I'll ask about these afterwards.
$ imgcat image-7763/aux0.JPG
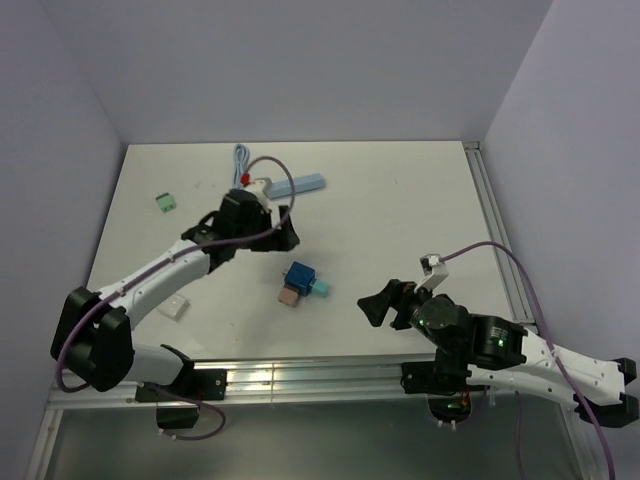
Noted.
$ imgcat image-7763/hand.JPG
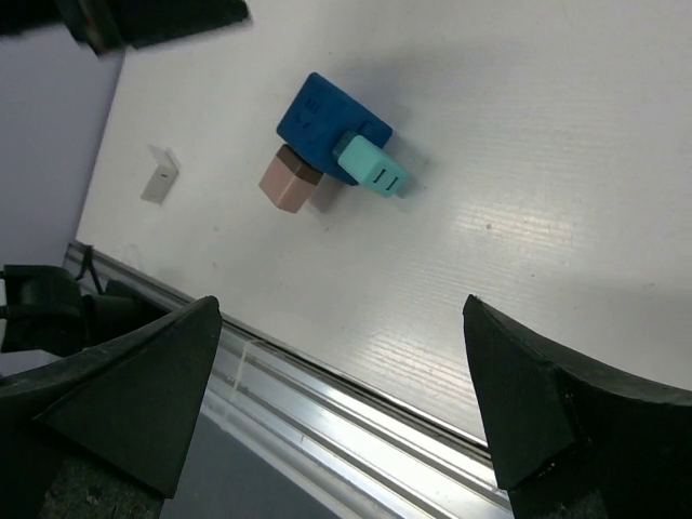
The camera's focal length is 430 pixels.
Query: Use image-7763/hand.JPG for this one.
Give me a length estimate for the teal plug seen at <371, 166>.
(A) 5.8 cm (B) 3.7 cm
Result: (A) 5.8 cm
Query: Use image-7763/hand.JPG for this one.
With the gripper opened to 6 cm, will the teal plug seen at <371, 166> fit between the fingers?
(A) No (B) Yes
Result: (B) Yes
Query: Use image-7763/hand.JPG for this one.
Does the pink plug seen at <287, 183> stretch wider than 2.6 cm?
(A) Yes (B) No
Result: (A) Yes
